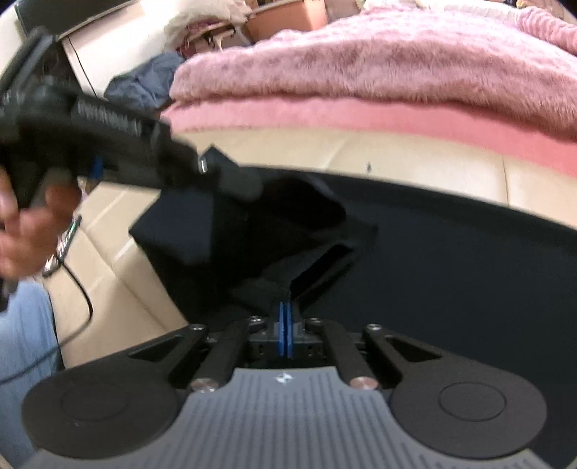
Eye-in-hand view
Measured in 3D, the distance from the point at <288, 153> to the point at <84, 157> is 272 mm.
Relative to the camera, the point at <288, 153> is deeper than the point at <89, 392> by 301 mm.
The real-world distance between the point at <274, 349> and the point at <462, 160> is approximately 273 mm.
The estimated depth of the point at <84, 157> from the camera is 104 mm.
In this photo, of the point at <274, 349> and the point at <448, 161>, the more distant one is the point at <448, 161>.
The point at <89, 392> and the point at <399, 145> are 336 mm apart.
